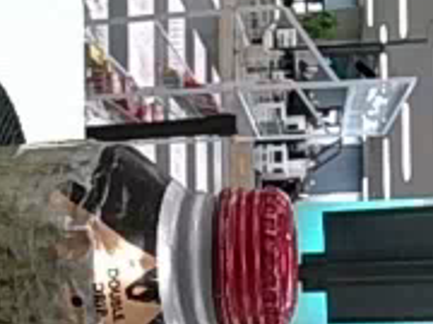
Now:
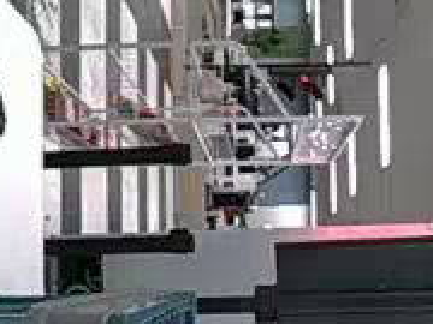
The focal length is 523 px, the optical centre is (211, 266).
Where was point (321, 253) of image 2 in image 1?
[371, 220]
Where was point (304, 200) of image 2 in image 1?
[356, 187]
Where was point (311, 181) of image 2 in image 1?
[363, 166]
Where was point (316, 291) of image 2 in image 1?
[366, 258]
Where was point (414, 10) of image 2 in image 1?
out of view
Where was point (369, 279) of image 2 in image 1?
[422, 246]
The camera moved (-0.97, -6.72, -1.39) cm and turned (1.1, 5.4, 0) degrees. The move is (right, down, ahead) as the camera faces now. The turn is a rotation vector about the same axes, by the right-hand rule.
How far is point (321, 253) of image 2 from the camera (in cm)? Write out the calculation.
In image 1: (371, 220)
Lens distortion: small
Corrected for the turn = (371, 220) rotated by (-1.1, -5.4, 0) degrees = (318, 231)
Parallax in y = 231 - 253 = -22 px
Pixels from centre = 231 - 266 = -35 px
Depth = (focal length · move down - pixels from centre · move ahead) / parallax = (523 · (-6.72) - (-35) · (-1.39)) / (-22) = (-3514.56 - 48.65) / (-22) = -3563.21 / (-22) = 162.0 cm
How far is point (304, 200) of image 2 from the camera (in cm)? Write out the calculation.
In image 1: (356, 187)
Lens distortion: small
Corrected for the turn = (356, 187) rotated by (-1.1, -5.4, 0) degrees = (304, 199)
Parallax in y = 199 - 200 = -1 px, too small to triangulate
Depth ≈ 715.9 cm
